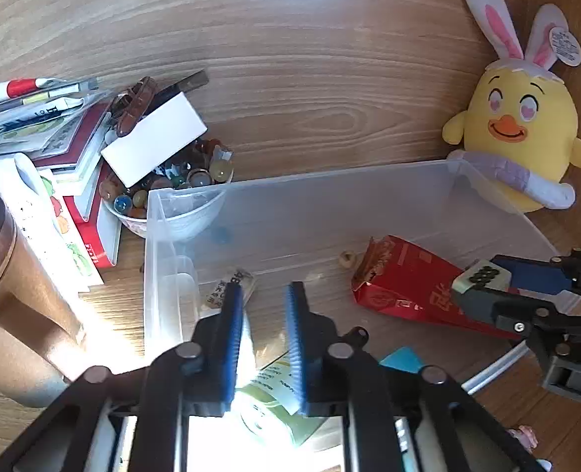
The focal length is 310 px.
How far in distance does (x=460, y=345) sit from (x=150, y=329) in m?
0.203

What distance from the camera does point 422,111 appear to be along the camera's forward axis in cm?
32.9

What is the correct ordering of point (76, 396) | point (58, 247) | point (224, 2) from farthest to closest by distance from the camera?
point (224, 2)
point (58, 247)
point (76, 396)

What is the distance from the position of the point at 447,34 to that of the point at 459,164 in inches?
6.81

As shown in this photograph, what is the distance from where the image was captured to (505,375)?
0.169 metres

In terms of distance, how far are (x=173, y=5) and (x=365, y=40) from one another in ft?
0.603

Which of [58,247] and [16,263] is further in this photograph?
[58,247]

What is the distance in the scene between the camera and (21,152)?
4.12 inches

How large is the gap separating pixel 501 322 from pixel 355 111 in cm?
25.6

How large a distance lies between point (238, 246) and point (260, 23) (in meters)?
0.191

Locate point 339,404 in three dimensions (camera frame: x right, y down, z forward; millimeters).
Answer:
(13, 43, 69)

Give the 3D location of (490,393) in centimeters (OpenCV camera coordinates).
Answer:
(14.3, 11.2, 16.1)

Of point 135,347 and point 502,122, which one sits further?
point 502,122

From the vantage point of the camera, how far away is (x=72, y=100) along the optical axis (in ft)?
0.420

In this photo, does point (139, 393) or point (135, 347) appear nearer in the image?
point (139, 393)

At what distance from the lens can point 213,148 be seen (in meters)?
0.242

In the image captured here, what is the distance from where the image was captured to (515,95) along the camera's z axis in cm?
23.4

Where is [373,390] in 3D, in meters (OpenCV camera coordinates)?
(0.021, 0.038, 0.067)

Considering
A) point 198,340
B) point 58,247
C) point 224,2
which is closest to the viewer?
point 198,340

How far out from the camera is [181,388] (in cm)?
6.5

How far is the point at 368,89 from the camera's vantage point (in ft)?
0.952

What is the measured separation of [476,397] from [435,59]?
33.8cm

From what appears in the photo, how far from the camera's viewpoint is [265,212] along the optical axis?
0.677 feet
